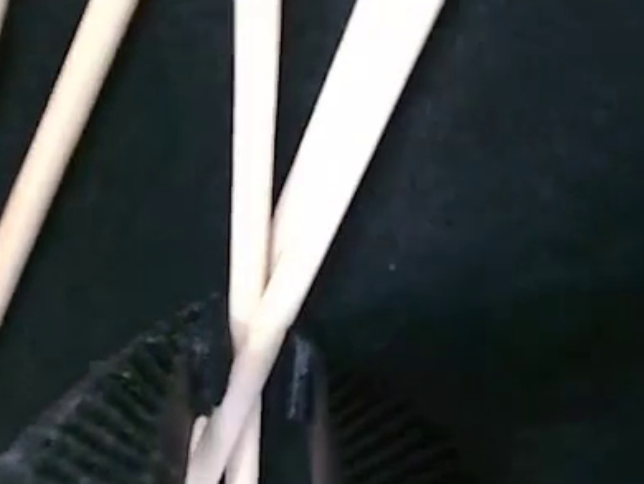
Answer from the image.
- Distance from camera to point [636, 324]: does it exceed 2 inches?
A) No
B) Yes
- B)
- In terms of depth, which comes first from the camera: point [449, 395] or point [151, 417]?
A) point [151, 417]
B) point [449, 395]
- A)
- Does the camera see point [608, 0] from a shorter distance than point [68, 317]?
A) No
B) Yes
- B)
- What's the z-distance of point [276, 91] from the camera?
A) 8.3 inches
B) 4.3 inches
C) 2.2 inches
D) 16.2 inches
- B)
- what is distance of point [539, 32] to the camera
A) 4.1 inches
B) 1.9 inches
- A)
